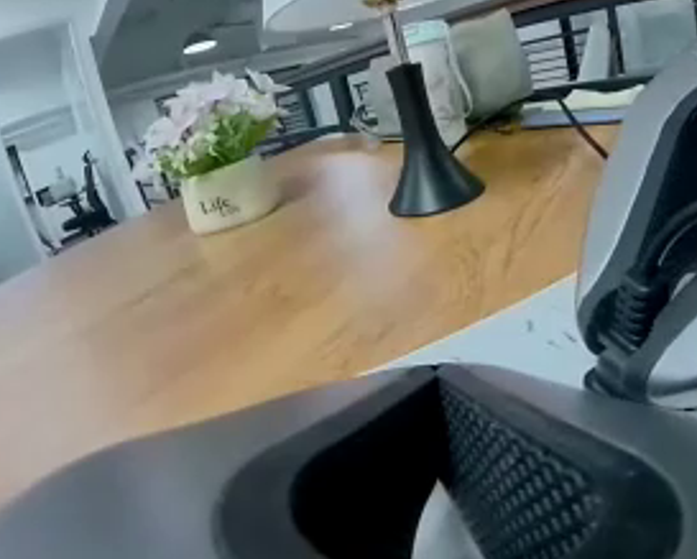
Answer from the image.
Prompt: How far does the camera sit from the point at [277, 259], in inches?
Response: Close to 14.5in.

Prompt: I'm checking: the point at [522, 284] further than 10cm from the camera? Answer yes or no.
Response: Yes.

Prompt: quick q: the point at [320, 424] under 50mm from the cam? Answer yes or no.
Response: No.

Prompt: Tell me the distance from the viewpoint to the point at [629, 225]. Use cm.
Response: About 8.3cm from the camera.

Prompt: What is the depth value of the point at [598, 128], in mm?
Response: Somewhere near 382mm.

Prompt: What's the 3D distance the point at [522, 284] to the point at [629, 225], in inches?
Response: ~4.9in

